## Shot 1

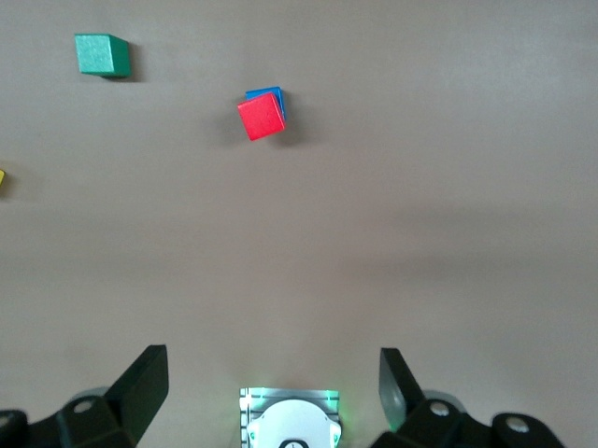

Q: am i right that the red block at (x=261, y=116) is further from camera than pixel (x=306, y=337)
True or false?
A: False
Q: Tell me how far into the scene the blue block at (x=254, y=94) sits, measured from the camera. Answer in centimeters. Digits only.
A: 50.9
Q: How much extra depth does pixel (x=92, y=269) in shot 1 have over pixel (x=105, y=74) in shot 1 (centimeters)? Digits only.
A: 12.3
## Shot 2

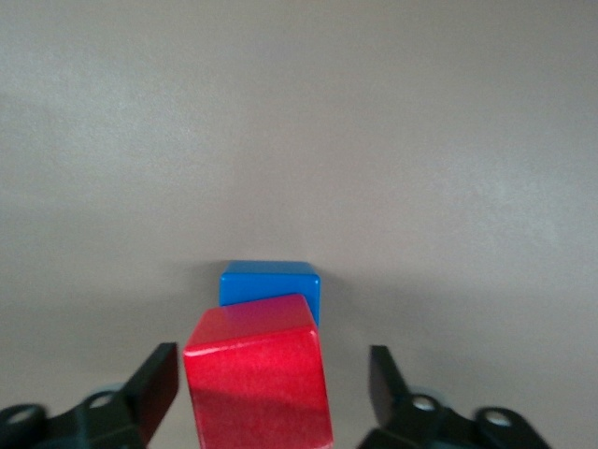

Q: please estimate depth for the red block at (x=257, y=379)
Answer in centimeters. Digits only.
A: 13.0
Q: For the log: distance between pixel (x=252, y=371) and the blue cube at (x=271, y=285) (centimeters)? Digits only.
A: 5.5
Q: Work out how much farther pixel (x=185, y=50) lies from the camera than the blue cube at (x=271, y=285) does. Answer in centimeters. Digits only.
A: 3.2
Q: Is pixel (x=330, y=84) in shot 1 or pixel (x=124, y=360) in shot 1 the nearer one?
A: pixel (x=330, y=84) in shot 1
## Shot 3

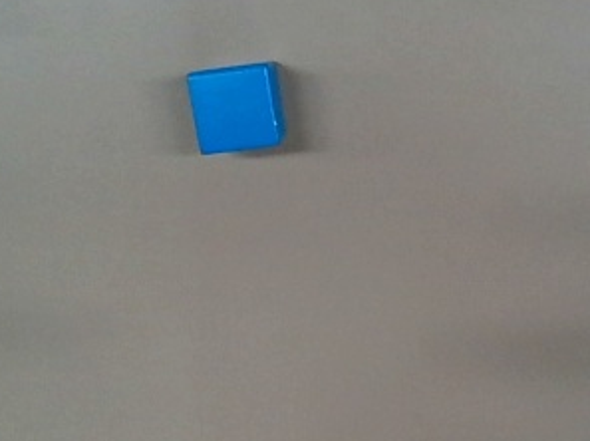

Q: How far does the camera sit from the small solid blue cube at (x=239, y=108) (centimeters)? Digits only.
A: 48.2
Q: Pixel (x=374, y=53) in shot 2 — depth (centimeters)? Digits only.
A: 22.3
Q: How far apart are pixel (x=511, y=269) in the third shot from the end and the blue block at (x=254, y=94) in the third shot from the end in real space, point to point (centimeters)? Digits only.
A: 52.1
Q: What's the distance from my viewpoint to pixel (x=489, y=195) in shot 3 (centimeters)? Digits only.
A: 52.3
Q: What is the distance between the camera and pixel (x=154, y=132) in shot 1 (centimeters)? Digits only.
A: 56.4
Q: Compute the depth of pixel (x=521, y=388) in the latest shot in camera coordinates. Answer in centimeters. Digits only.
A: 55.4
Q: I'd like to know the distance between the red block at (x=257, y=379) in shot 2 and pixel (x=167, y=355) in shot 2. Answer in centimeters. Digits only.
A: 3.8
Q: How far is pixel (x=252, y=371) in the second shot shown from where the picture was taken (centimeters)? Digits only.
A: 12.9
